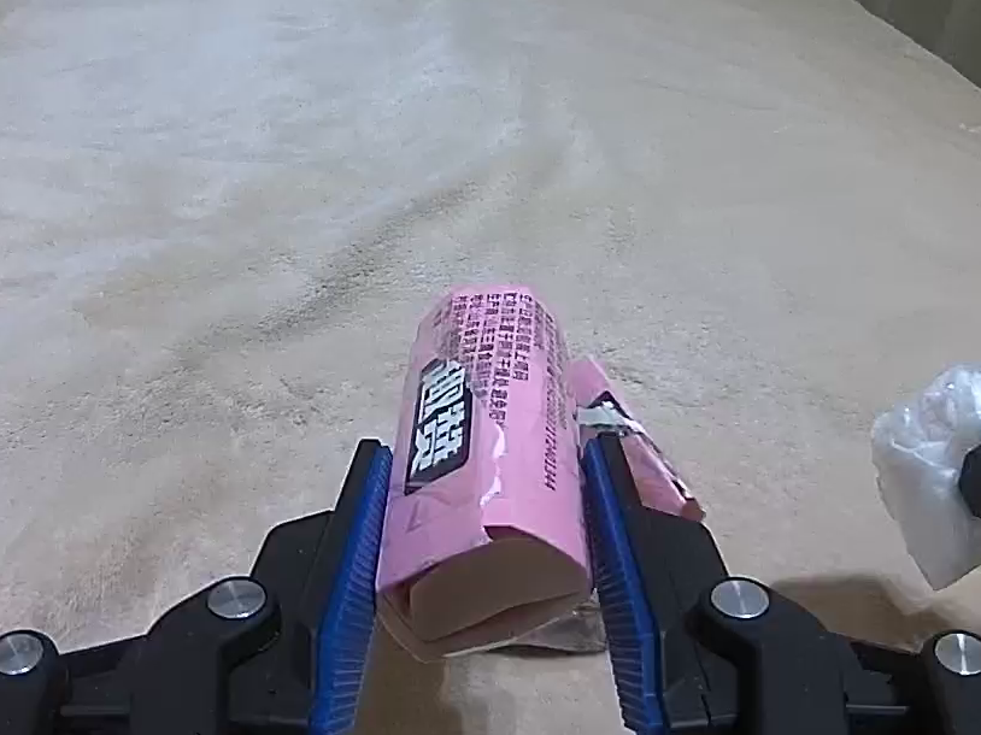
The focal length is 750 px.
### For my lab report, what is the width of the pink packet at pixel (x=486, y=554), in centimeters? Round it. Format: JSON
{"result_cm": 3}

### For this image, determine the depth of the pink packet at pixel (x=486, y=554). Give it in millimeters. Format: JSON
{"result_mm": 91}

